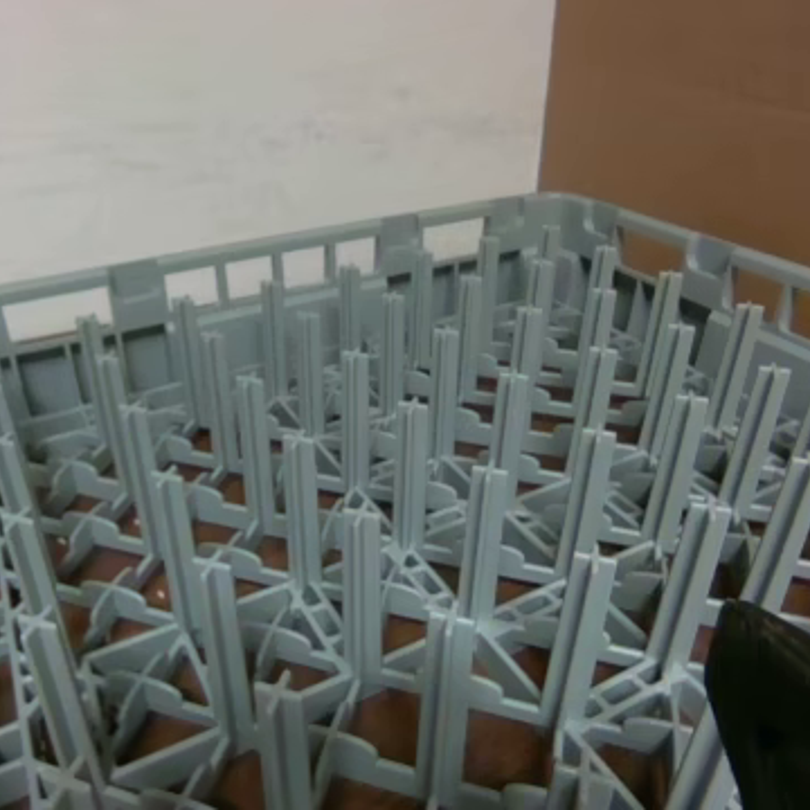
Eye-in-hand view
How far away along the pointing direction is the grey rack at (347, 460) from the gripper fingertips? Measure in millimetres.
259mm
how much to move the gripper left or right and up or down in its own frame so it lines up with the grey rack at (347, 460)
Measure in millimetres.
right 3mm / down 113mm
